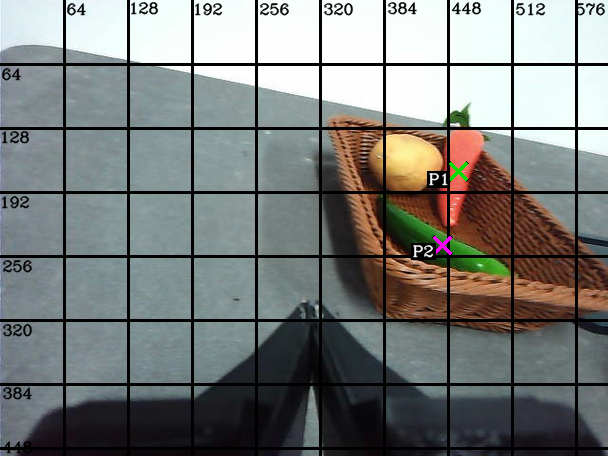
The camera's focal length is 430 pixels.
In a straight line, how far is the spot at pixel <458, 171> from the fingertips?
Distance from the claw tips to the spot at pixel <458, 171> is estimated at 0.39 m.
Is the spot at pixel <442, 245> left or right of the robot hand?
Horizontally, the spot at pixel <442, 245> is offset from the gripper to the right.
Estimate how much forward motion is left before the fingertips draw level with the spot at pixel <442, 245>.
Projected onto the approach axis, the distance from the fingertips to the spot at pixel <442, 245> comes to 0.22 m.
